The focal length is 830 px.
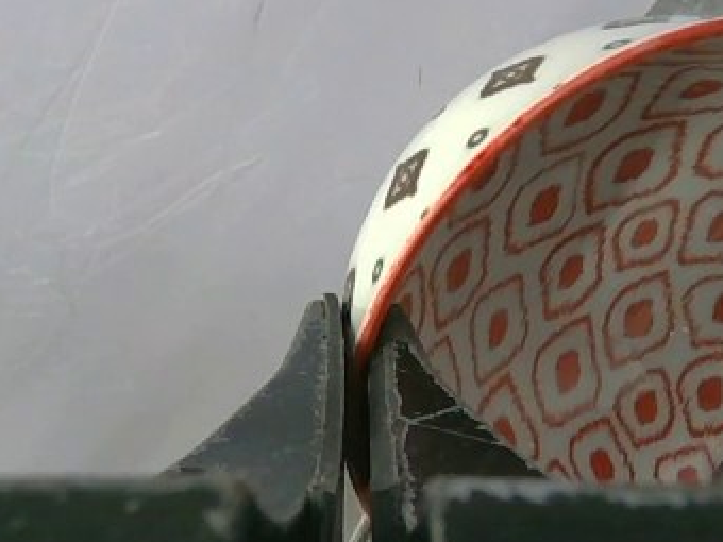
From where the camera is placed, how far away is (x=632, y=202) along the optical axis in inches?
6.63

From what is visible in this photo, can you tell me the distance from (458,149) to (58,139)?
384 millimetres

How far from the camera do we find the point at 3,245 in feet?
1.542

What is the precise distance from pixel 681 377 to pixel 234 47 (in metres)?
0.340

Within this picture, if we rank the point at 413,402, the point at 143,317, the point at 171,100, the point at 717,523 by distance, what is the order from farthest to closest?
the point at 143,317 → the point at 171,100 → the point at 413,402 → the point at 717,523

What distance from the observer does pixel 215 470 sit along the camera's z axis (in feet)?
0.254

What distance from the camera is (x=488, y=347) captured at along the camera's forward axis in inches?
6.81

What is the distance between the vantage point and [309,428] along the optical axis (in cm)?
9.0

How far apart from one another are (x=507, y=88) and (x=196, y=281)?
40.7cm

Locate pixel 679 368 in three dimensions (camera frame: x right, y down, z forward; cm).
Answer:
(6.9, 2.1, 18.0)

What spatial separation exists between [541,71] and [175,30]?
36.0cm

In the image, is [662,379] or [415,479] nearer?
[415,479]

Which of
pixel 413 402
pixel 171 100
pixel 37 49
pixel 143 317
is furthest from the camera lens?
pixel 143 317

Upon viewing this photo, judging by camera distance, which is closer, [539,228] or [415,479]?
[415,479]

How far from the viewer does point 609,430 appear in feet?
0.590

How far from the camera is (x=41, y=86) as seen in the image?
0.437 m

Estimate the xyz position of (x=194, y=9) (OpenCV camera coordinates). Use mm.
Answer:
(-89, -140, 439)

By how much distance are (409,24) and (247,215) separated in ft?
0.482

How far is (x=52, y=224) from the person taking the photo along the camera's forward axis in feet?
1.546

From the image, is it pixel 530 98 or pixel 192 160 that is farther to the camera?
pixel 192 160

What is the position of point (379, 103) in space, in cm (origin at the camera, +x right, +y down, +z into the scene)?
(1.1, -9.9, 48.7)

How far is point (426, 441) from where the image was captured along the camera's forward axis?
0.086 metres

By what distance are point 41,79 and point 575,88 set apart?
1.274 ft
